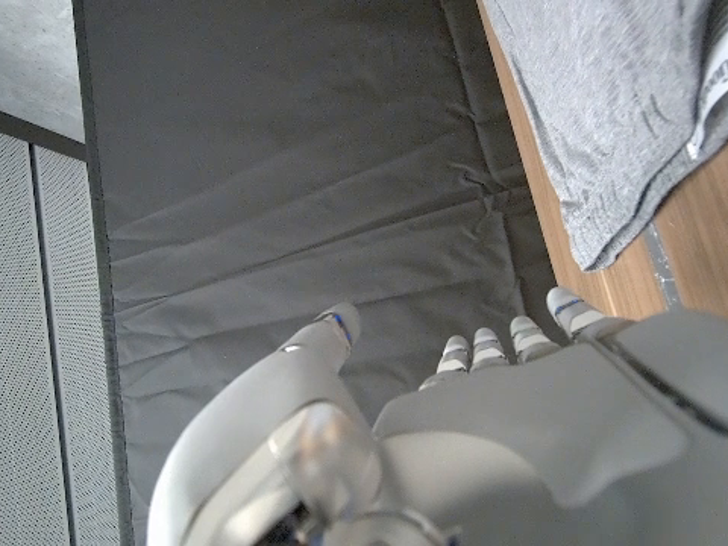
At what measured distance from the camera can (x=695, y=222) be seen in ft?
0.528

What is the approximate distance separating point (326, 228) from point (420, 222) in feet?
0.508

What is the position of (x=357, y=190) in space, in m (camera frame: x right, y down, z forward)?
(-0.009, -0.121, 0.550)

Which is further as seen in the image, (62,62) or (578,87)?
(62,62)

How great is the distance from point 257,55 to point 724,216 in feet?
2.291

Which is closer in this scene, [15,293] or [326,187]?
[326,187]

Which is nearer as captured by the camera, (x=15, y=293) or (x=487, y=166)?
(x=487, y=166)

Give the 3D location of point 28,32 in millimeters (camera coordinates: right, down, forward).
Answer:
(-927, -610, 1024)

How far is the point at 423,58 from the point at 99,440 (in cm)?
135.6

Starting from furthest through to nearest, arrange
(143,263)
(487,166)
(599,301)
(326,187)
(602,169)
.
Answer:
(143,263)
(326,187)
(487,166)
(599,301)
(602,169)

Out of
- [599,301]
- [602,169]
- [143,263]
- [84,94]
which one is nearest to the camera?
[602,169]

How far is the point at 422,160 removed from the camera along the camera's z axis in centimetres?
52.1

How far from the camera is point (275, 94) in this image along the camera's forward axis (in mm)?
618

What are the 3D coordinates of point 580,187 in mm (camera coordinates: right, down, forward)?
(174, -63, 263)

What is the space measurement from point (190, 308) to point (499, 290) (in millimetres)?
535

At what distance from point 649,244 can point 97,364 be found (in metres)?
1.478

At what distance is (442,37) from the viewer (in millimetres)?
531

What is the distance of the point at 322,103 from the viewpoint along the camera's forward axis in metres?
0.585

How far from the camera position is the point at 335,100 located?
1.895ft

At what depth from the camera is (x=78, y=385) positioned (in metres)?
1.129

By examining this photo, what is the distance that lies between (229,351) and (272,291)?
0.124 metres

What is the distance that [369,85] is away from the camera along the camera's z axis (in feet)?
1.838

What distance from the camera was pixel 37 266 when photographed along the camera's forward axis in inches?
46.08
